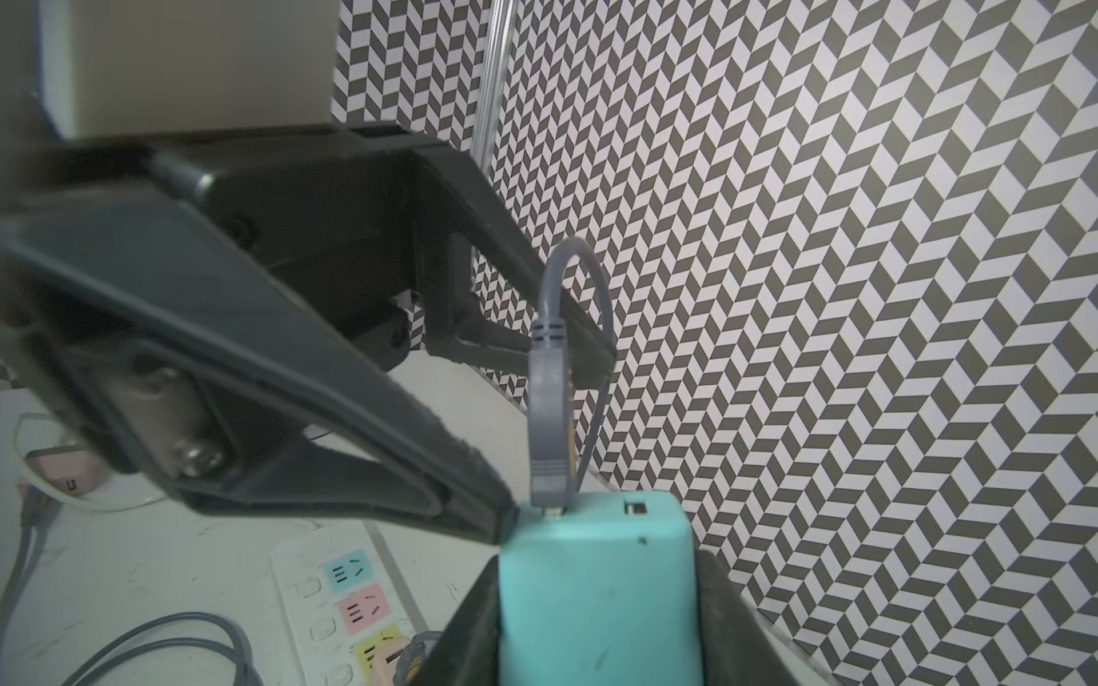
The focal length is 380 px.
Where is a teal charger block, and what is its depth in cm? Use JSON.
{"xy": [596, 570], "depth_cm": 7.9}
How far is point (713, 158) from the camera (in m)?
0.486
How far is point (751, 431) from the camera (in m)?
0.480
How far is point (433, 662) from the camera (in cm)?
6.2
